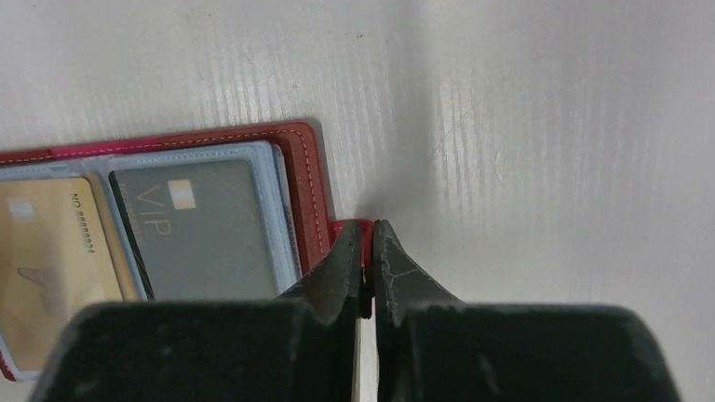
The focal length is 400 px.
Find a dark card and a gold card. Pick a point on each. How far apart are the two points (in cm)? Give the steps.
Dark card: at (189, 204), depth ≈ 14.8 cm
Gold card: at (47, 268), depth ≈ 15.9 cm
Difference across the image ≈ 6.8 cm
Depth difference = 15.9 - 14.8 = 1.1 cm
Distance = √(difference across the image² + depth difference²) = √(6.8² + 1.1²) = 6.9 cm
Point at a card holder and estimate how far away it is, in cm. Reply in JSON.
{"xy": [49, 162], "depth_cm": 15.3}
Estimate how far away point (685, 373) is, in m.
0.18
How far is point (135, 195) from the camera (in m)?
0.15
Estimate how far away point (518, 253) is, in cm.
16.1
